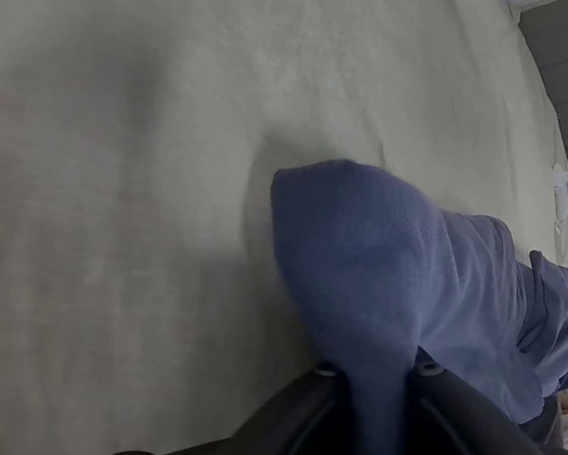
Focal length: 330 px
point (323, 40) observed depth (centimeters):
12.4
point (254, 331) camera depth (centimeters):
9.9
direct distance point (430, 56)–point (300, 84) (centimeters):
14.6
